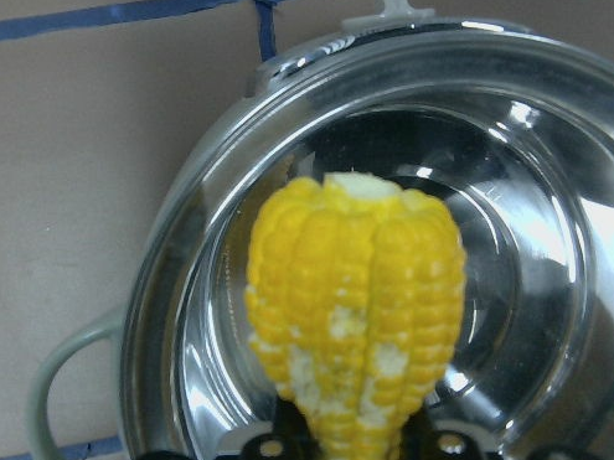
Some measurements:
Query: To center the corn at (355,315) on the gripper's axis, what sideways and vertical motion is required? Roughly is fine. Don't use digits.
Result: right by zero centimetres and up by three centimetres
